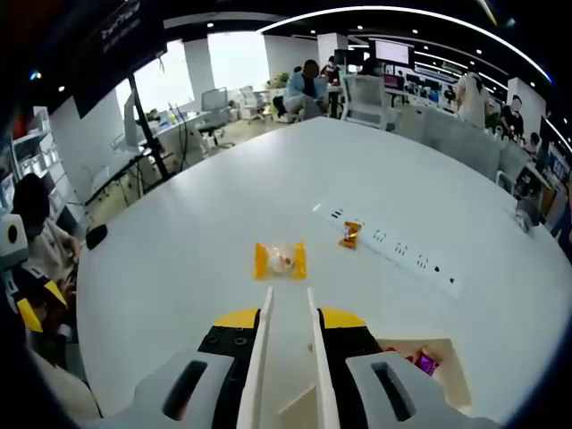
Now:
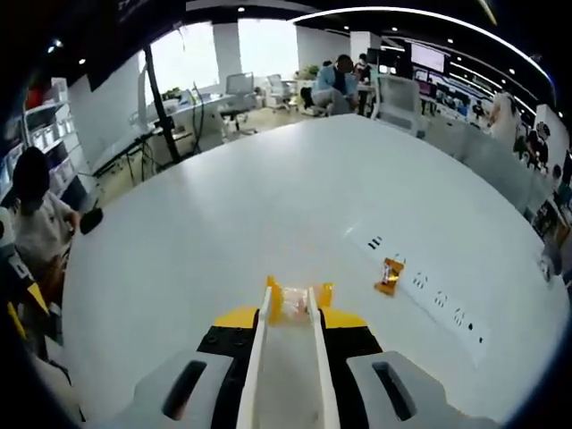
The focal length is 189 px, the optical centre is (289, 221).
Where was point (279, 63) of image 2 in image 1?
[250, 75]
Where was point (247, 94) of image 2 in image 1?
[221, 109]
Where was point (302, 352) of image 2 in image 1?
[288, 295]
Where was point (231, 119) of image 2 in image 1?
[209, 135]
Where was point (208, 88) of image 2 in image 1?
[184, 107]
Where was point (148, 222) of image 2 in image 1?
[154, 226]
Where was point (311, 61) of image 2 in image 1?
[281, 68]
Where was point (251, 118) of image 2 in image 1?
[228, 132]
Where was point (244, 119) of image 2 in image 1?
[221, 134]
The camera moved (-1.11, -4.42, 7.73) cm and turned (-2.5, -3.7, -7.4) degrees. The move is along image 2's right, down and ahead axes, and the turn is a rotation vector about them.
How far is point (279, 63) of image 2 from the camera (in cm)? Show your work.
In image 1: (250, 75)
Lens distortion: too large to triangulate
Depth by eye ≈ 354.3 cm
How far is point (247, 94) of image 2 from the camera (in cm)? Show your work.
In image 1: (221, 109)
Lens distortion: too large to triangulate
Depth by eye ≈ 201.1 cm
